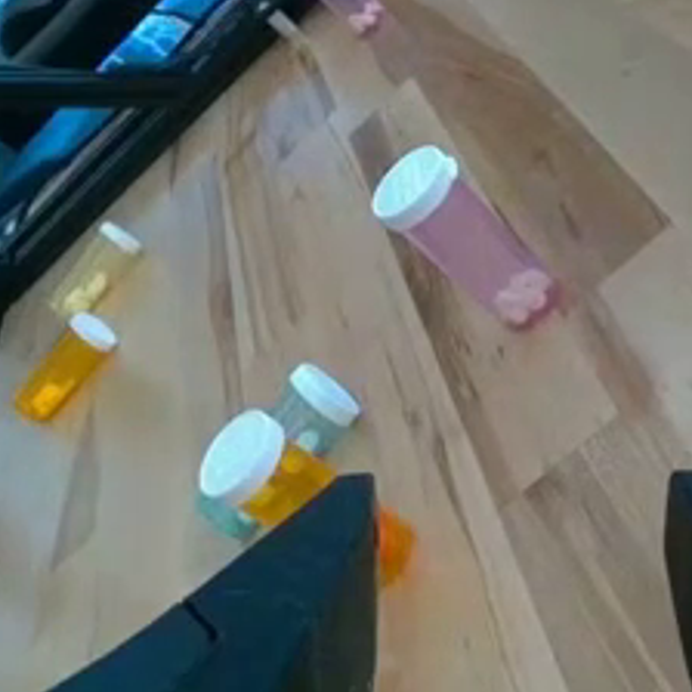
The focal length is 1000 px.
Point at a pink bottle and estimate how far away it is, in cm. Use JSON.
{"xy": [434, 205], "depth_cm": 28.5}
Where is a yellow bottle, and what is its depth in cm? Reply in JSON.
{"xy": [91, 341], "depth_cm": 54.6}
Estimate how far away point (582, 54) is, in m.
0.396
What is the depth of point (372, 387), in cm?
35.7
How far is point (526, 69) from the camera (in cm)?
41.7
